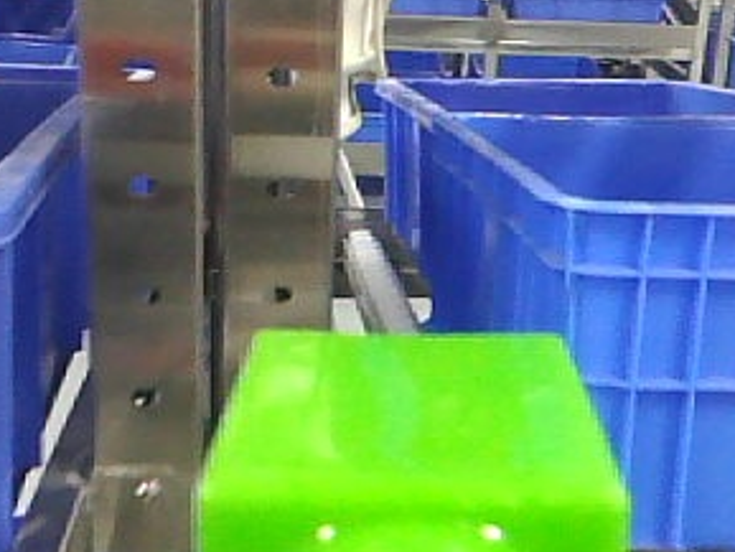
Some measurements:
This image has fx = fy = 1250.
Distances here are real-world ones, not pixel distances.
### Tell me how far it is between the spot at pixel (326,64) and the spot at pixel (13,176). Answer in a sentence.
They're about 13.6 cm apart.

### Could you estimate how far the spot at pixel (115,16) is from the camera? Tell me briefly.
Looks like 49.8 cm.

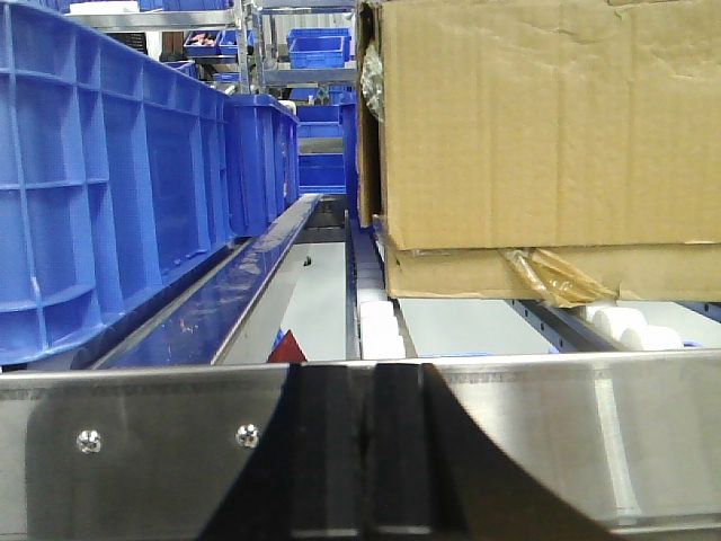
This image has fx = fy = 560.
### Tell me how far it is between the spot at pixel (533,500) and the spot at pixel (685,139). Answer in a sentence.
They're about 33.1 cm apart.

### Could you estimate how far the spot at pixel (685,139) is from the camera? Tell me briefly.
Looks like 33.4 cm.

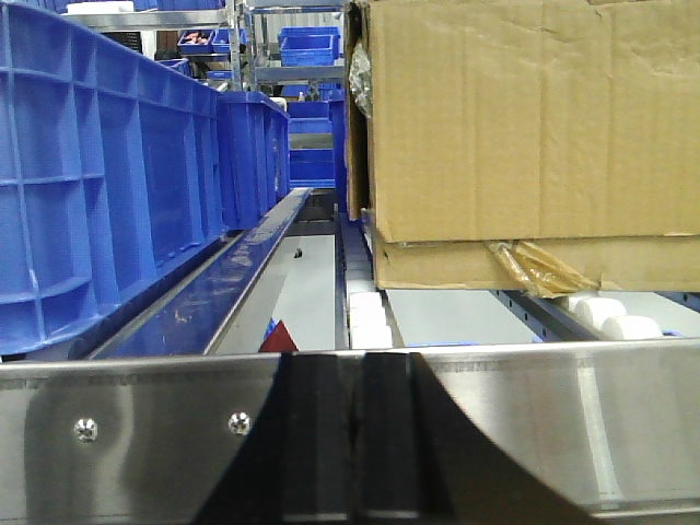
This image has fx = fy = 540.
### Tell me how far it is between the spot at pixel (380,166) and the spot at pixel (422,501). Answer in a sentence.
They're about 29.5 cm apart.

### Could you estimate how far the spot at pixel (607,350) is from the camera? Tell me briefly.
Looks like 21.0 cm.

